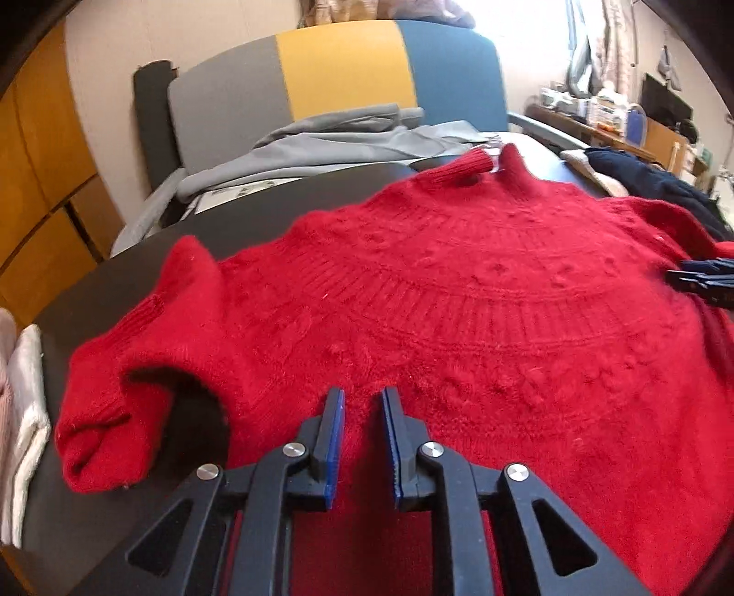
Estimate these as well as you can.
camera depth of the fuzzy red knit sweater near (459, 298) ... 155 millimetres
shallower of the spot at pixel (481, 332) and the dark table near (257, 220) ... the spot at pixel (481, 332)
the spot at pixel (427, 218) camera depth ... 216 millimetres
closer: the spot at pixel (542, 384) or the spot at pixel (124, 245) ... the spot at pixel (542, 384)
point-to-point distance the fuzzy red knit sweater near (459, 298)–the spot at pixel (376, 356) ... 60 millimetres
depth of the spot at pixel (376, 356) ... 137 millimetres
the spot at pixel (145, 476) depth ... 116 millimetres
